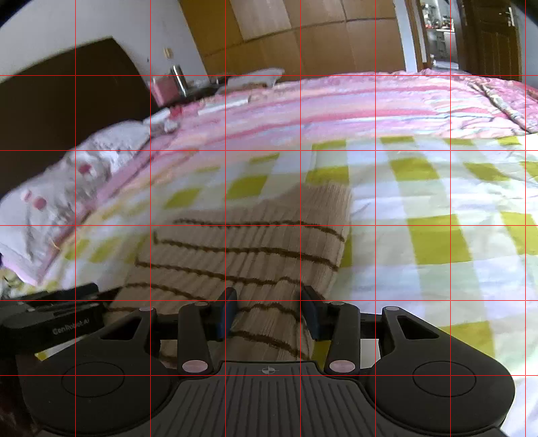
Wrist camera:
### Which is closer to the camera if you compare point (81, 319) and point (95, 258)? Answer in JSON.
{"estimate": "point (81, 319)"}

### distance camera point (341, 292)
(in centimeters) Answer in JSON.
{"estimate_cm": 17.3}

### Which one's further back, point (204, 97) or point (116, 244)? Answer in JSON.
{"estimate": "point (204, 97)"}

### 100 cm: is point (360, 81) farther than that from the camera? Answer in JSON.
{"estimate": false}

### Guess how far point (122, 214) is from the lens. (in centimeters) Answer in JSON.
{"estimate_cm": 42.1}

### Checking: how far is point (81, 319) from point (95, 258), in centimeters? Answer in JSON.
{"estimate_cm": 23.3}

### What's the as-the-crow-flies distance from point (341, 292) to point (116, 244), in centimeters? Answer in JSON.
{"estimate_cm": 33.5}

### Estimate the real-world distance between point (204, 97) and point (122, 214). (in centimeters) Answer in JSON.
{"estimate_cm": 104.5}

